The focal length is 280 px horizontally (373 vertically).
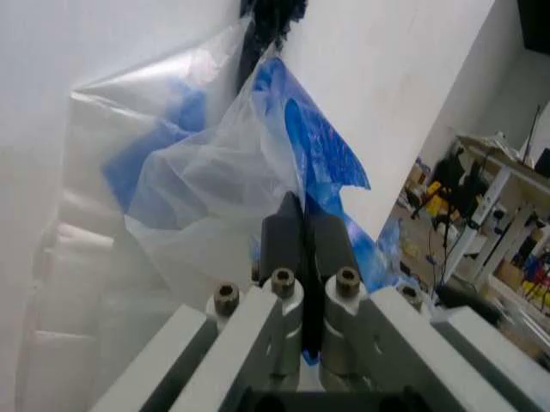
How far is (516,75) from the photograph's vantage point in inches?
170.67

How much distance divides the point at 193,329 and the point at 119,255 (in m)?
0.227

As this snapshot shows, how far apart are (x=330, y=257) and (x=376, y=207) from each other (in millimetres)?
579

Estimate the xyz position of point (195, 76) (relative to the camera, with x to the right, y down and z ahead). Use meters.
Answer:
(-0.073, -0.090, 0.255)

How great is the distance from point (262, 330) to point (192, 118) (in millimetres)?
222

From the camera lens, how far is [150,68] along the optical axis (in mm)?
242

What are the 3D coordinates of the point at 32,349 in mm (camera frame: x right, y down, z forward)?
(-220, 97, 248)

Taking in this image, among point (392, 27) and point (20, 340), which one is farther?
point (392, 27)

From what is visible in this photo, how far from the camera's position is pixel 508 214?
7.818ft

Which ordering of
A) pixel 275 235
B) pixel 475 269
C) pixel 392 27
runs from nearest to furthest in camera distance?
1. pixel 275 235
2. pixel 392 27
3. pixel 475 269

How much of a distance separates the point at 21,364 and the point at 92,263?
0.354ft

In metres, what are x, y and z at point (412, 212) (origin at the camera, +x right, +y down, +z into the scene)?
(1.843, 0.053, 3.700)

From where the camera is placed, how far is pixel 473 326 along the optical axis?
0.241 ft

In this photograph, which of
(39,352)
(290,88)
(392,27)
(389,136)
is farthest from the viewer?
(389,136)

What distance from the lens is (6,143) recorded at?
0.208m

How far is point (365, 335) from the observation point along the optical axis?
74 mm

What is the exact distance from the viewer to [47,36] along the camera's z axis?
198mm

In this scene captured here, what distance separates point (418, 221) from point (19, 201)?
371.3 cm

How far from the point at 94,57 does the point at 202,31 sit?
0.092m

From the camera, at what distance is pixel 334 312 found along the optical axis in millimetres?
80

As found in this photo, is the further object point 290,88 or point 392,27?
point 392,27

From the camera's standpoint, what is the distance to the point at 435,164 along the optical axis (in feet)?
13.508

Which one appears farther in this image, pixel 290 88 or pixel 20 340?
pixel 20 340
